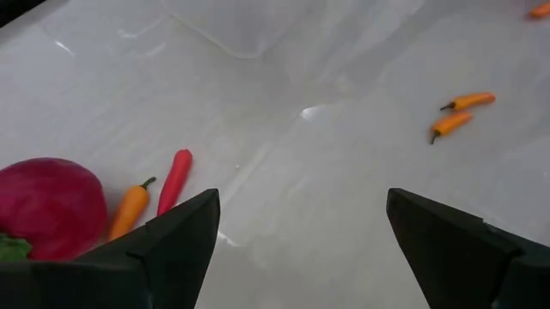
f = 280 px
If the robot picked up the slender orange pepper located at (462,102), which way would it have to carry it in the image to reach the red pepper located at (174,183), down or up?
Down
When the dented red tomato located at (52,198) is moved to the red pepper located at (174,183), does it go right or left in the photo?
Right
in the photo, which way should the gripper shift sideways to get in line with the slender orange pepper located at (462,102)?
Right
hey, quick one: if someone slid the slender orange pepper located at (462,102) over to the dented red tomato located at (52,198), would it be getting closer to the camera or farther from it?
Closer
